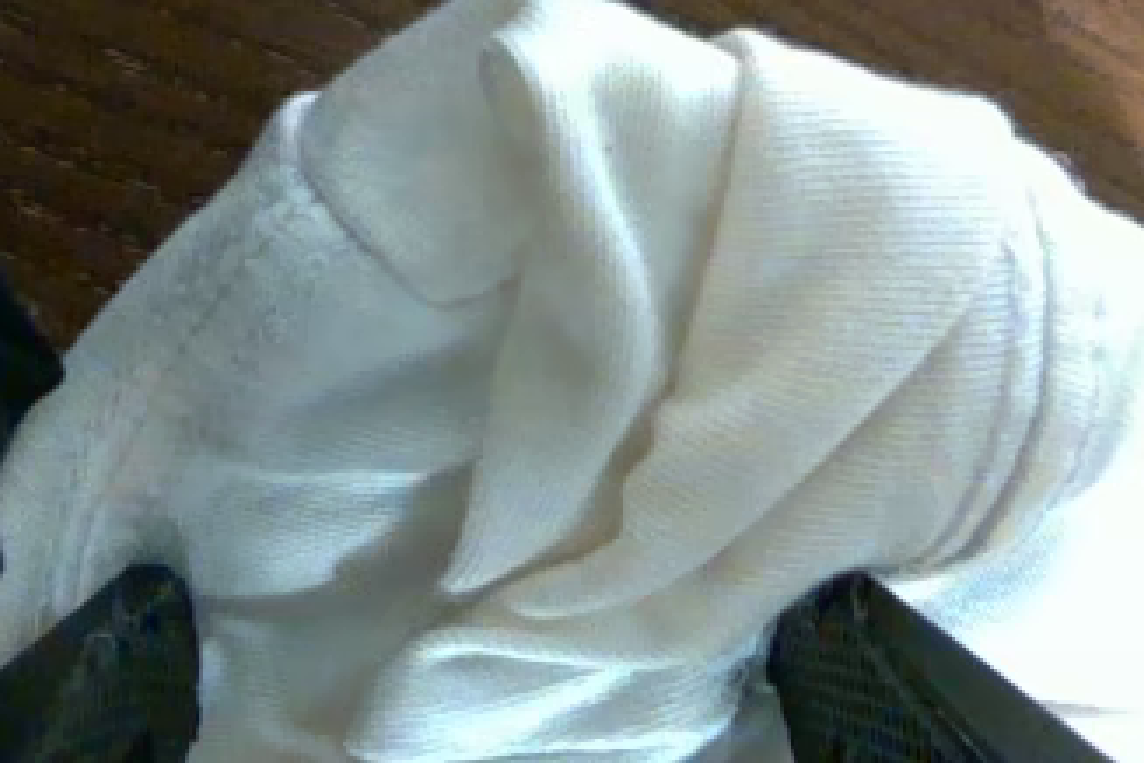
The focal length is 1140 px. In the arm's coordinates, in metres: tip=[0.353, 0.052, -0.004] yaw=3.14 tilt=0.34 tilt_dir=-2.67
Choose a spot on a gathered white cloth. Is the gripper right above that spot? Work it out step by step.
Gathered white cloth: pixel (641, 327)
Spot straight below the gripper: (478, 621)
Gap right in the image ≈ 0.007 m
Gap up in the image ≈ 0.032 m
Image right, in the arm's axes = (cos(yaw), sin(yaw)) = (cos(3.14), sin(3.14)) = (-1.000, 0.002)
Image up, in the arm's axes = (-sin(yaw), cos(yaw)) = (-0.002, -1.000)
Move = gap right * image right + gap up * image up = 0.007 * (-1.000, 0.002) + 0.032 * (-0.002, -1.000) = (-0.007, -0.032) m
New position = tip + move = (0.353, 0.052) + (-0.007, -0.032) = (0.346, 0.020) m
Distance to move = sqrt((-0.007)^2 + (-0.032)^2) = 0.033 m
Lined up (within 0.02 m)? 0.033 >= 0.02, so no
